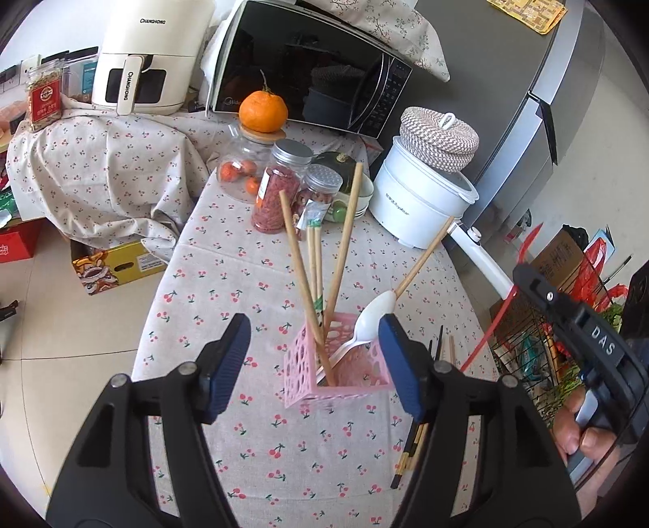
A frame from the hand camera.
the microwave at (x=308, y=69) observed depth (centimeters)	41
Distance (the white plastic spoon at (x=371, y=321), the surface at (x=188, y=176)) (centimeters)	51
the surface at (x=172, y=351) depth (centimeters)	23
